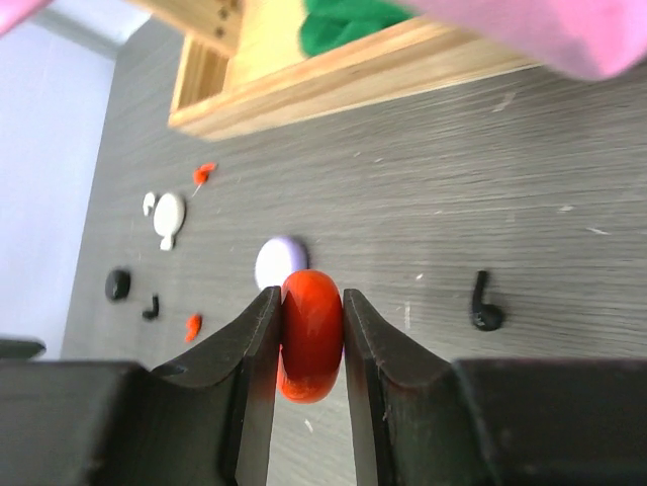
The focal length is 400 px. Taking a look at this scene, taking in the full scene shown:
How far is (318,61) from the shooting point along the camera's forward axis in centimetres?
26.5

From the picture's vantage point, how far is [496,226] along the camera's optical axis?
0.711 feet

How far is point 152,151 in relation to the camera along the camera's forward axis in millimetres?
577

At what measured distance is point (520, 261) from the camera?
205 mm

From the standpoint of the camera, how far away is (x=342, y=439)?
264 millimetres

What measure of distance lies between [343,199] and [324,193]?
0.89 inches

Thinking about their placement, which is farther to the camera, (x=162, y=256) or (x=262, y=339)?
(x=162, y=256)

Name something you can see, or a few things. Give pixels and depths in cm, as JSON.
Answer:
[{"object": "small white bud", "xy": [150, 201], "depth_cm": 53.4}, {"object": "red round case", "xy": [310, 344], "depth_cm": 13.0}]

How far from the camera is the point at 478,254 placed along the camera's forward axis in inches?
8.72

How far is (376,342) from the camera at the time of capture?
90mm

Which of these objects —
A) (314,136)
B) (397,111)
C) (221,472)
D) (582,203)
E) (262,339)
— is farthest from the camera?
(314,136)

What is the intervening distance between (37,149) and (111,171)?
0.18 m

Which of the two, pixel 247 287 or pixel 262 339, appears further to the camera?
pixel 247 287

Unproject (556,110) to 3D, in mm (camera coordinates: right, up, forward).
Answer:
(124, 71, 204)

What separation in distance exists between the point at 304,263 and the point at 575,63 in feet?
0.70

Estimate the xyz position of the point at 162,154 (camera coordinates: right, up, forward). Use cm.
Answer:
(-21.6, 12.9, 54.8)

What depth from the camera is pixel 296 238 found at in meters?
0.33

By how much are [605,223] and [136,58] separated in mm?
765
